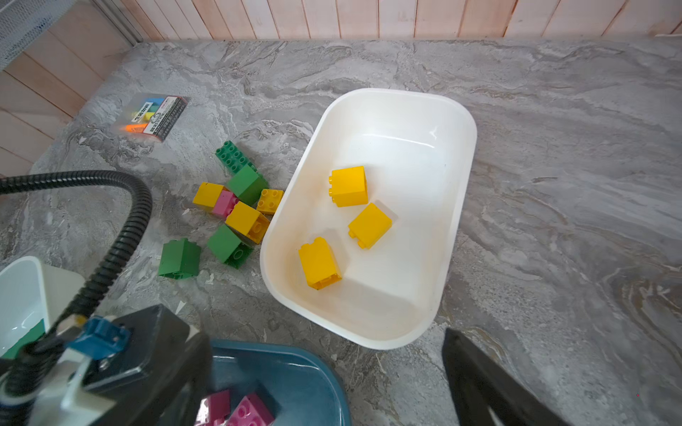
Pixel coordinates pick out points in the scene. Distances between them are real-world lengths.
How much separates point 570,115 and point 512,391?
14.06 inches

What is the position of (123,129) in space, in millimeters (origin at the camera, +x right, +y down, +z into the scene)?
(-413, -152, 489)

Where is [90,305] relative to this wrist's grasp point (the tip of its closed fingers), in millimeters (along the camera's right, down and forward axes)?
(-103, -10, 12)

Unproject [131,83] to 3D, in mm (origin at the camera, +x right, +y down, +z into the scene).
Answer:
(-465, -282, 574)

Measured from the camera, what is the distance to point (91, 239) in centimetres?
39.2

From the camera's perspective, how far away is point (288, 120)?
0.39 m

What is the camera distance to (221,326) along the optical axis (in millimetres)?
281

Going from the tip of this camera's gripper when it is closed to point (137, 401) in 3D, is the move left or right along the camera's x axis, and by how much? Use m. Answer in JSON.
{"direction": "left", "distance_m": 0.047}

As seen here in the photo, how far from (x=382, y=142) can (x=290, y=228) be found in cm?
16.5

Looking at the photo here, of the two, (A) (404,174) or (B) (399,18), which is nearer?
(A) (404,174)

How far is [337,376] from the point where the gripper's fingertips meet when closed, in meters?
0.17

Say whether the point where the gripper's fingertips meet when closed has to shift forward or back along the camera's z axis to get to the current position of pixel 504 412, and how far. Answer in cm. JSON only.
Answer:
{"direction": "back", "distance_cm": 2.9}

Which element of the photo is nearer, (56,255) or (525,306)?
(525,306)

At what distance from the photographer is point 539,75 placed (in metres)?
0.31

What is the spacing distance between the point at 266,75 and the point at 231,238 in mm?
318

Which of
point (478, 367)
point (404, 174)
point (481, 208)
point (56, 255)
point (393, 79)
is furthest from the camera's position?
point (56, 255)

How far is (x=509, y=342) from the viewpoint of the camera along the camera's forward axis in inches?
8.36

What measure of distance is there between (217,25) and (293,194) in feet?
1.78

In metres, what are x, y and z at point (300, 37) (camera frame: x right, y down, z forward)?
(-0.052, -0.344, 0.511)

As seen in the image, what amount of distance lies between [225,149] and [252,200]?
0.10m

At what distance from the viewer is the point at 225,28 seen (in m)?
0.56

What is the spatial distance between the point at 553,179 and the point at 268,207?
330 millimetres

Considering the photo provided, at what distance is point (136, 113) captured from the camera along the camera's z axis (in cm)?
47.8

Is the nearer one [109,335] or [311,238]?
[109,335]

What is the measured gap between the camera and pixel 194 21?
1.903ft

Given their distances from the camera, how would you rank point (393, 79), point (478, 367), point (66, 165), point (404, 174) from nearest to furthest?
point (478, 367)
point (404, 174)
point (393, 79)
point (66, 165)

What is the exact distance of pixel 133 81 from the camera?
0.58 m
